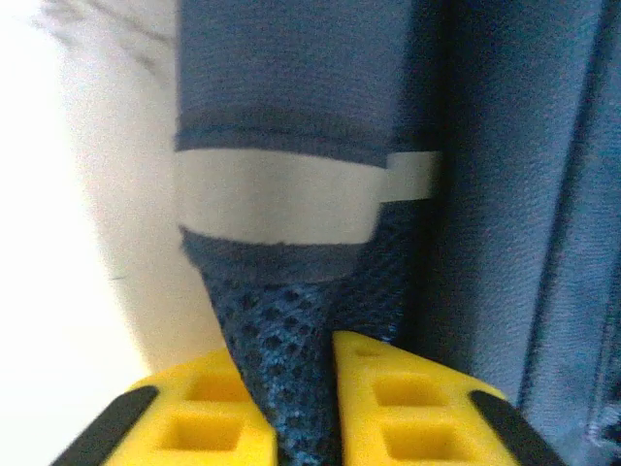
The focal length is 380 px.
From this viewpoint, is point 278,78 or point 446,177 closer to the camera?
point 278,78

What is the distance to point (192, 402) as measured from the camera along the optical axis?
60mm

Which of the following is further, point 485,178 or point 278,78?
point 485,178

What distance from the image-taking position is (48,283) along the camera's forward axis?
65 millimetres

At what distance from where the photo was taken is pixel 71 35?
0.191 ft

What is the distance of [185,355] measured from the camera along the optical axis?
0.271 ft

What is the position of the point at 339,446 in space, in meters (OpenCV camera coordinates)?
(0.005, 0.035, 0.062)

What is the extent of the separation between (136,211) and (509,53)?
7.2cm

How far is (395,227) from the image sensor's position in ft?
0.264

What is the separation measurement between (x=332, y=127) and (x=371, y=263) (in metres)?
0.038

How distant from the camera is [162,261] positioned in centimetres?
7.4

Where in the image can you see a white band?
(277, 200)

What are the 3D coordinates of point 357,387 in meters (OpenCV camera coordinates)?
(0.008, 0.027, 0.065)

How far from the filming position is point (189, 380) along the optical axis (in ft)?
0.221

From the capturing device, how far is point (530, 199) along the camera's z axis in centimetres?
7.0

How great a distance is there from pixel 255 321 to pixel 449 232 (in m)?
0.045
